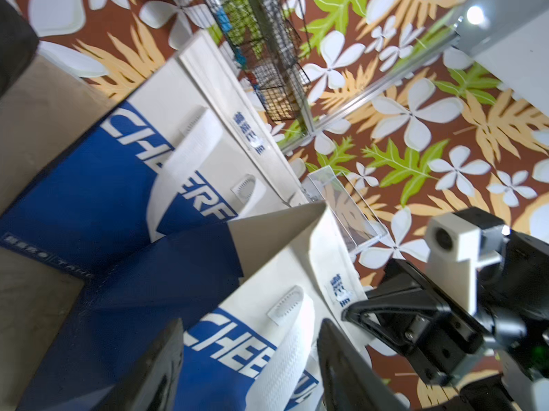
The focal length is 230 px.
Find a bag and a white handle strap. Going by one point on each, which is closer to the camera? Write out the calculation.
Bag: pixel (117, 194), depth ≈ 22.5 cm
White handle strap: pixel (270, 393), depth ≈ 14.5 cm
Compare the depths: 14.5 < 22.5
Closer: white handle strap
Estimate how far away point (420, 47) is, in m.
0.788
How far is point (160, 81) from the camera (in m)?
0.193
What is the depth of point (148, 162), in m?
0.221
